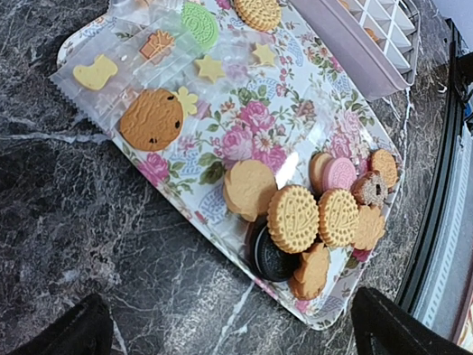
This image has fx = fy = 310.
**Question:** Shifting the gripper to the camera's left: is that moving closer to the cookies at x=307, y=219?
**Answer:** No

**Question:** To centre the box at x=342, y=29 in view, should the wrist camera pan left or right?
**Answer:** Right

